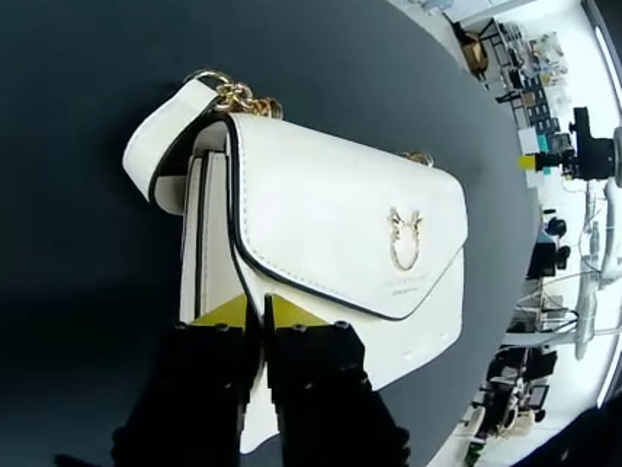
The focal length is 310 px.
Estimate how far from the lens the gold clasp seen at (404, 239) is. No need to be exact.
It's about 16 cm away.
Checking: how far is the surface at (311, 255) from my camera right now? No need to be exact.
It's roughly 12 cm from the lens.
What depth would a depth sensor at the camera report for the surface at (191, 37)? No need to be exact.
About 13 cm.
